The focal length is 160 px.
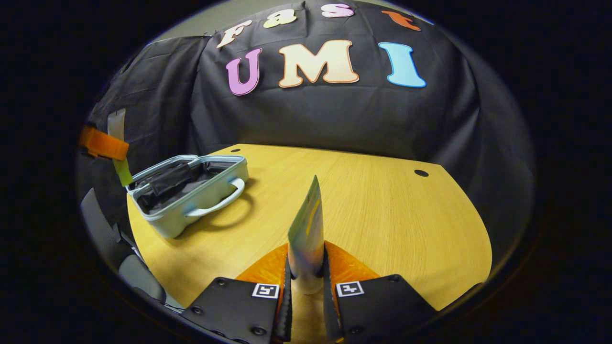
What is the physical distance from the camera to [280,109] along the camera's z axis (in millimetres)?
670

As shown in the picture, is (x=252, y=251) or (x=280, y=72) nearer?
(x=252, y=251)

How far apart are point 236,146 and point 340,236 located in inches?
32.20

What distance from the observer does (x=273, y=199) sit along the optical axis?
0.354 metres

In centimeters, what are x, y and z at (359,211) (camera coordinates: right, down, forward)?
(11.4, 8.6, 30.1)

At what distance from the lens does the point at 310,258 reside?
9.4 cm

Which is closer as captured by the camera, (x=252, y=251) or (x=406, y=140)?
(x=252, y=251)

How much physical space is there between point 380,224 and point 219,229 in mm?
319

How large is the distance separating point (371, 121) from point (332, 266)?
64.2cm

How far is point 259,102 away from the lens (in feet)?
2.235

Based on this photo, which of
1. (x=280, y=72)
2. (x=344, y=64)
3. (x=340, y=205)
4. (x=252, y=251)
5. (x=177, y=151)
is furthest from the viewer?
(x=177, y=151)

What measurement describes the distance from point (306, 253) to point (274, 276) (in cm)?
3.2

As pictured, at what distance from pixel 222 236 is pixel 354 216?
0.264 m

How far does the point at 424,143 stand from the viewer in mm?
523

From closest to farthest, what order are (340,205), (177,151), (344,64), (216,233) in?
(216,233) < (340,205) < (344,64) < (177,151)

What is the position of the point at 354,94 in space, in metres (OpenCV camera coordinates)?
(0.203, -0.394, 0.539)

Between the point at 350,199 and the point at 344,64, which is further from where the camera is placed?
the point at 344,64

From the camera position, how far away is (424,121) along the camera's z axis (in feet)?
1.566

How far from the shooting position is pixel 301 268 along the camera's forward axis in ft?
0.296

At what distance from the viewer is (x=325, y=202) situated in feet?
1.118

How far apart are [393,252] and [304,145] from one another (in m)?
0.644

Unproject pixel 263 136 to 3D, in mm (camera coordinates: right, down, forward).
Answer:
(-230, -241, 777)

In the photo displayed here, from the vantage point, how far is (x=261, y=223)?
27.6cm
